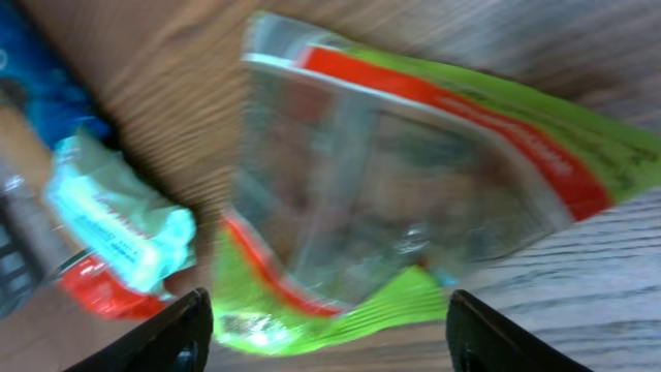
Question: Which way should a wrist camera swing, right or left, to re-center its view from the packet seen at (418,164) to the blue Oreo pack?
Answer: left

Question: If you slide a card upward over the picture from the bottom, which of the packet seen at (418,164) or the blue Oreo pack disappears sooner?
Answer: the packet

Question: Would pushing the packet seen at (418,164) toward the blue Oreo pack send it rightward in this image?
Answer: no

